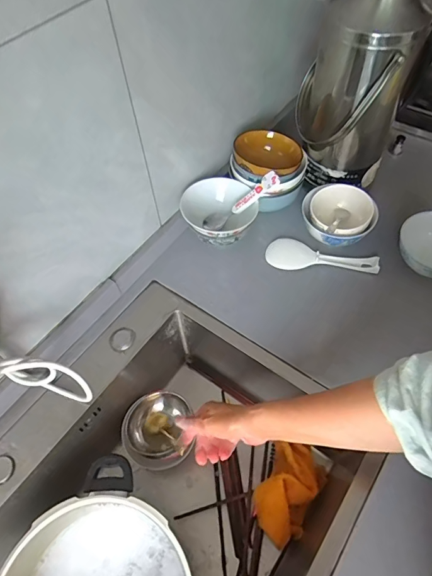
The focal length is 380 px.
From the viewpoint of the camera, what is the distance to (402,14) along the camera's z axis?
524 mm

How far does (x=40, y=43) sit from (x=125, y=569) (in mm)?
676

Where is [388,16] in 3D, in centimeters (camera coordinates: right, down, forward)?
(24.1, -38.0, 53.8)

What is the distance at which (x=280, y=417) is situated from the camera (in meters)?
0.467

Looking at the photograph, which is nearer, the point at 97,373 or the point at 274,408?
the point at 274,408

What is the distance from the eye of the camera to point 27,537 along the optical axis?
50.1 centimetres

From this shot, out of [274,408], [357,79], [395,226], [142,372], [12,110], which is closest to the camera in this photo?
[12,110]

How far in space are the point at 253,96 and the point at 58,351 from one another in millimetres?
599

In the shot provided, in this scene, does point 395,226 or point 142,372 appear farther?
point 142,372

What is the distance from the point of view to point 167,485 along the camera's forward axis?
0.674 m

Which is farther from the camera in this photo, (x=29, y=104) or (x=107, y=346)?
(x=107, y=346)

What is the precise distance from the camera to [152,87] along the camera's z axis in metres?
0.522

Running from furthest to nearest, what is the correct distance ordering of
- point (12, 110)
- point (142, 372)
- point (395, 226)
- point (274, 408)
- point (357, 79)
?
1. point (142, 372)
2. point (395, 226)
3. point (357, 79)
4. point (274, 408)
5. point (12, 110)

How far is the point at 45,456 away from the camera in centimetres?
53.8

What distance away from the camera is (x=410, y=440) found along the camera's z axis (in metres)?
0.378

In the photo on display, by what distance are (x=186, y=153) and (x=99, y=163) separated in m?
0.194

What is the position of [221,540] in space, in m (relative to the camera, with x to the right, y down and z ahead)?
(0.009, 0.416, 0.634)

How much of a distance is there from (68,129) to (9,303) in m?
0.231

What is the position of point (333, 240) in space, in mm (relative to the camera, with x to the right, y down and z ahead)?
(199, -81, 651)

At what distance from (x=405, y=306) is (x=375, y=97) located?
34.6cm

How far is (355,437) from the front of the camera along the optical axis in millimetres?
439

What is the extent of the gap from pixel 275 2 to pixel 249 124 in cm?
20.8

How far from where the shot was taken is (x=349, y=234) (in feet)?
2.110
